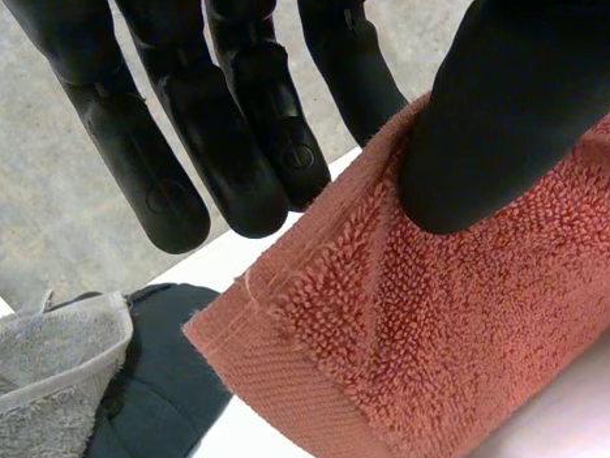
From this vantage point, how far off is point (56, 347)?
around 30.5 centimetres
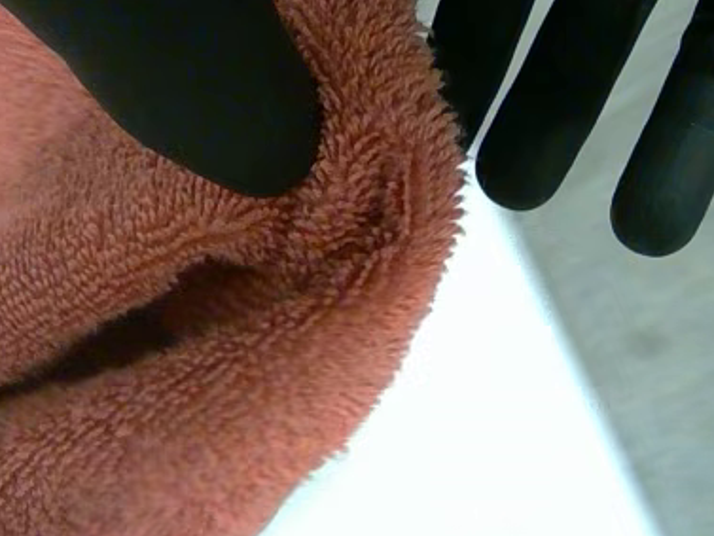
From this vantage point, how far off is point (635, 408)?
around 66.5 centimetres
